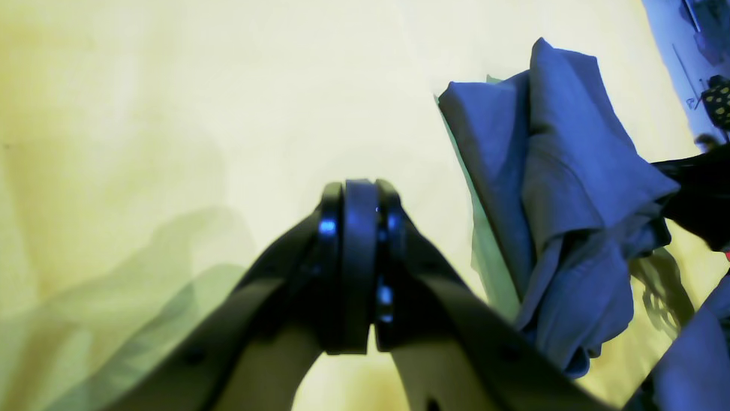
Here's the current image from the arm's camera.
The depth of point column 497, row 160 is 29 cm.
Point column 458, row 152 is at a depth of 28 cm.
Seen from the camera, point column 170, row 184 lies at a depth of 16 cm.
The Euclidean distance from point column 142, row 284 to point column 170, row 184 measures 4 cm.
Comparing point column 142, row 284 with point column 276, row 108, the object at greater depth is point column 276, row 108.
